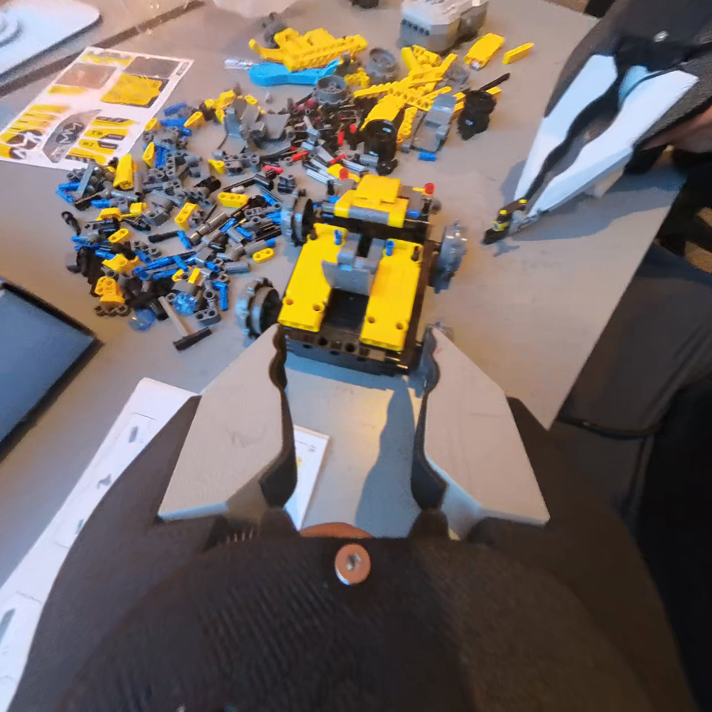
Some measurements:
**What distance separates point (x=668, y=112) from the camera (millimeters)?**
176

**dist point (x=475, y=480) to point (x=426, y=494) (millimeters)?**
13

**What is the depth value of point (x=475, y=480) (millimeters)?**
67

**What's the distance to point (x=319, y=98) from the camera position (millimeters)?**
295

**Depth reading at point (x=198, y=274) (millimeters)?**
216

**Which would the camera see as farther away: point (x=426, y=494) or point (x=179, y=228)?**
point (x=179, y=228)

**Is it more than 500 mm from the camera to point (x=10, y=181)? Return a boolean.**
false

